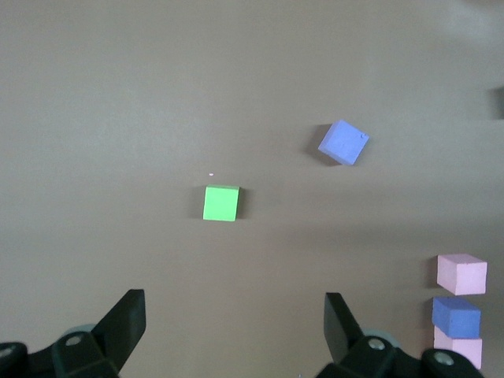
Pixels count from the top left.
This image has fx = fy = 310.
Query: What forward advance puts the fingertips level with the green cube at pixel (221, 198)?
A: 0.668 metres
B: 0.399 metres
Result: B
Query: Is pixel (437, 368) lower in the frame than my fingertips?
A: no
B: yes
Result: B
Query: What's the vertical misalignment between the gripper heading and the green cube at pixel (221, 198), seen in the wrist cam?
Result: up 0.015 metres
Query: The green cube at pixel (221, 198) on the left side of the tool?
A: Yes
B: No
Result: A
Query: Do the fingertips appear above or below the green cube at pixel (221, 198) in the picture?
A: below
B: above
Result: A
